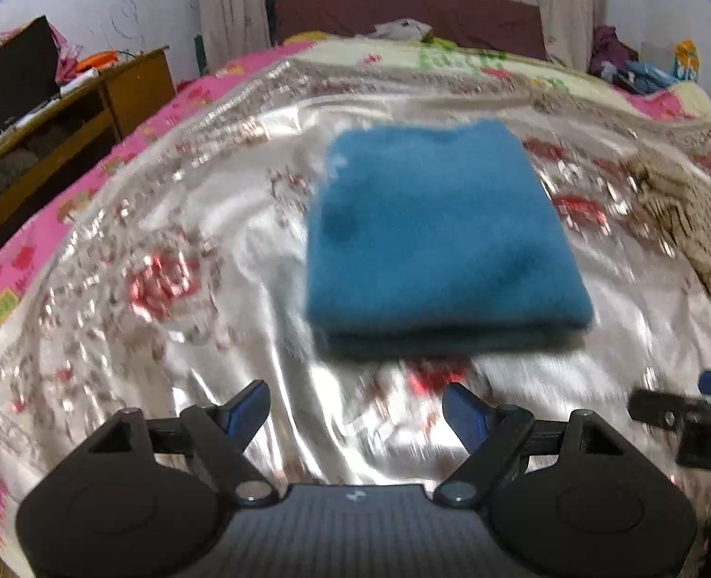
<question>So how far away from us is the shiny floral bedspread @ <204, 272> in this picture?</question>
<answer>29.7 centimeters</answer>
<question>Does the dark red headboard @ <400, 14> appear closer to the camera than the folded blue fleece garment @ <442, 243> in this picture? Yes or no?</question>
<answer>no</answer>
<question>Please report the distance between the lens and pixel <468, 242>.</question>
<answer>23.6 centimeters</answer>
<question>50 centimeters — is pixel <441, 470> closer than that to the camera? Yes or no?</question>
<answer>yes</answer>
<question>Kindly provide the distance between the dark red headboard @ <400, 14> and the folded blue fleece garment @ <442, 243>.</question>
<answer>199.7 centimeters</answer>
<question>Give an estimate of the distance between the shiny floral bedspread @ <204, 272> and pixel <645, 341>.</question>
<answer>41.4 centimeters</answer>
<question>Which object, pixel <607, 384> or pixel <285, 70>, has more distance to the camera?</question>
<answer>pixel <285, 70></answer>
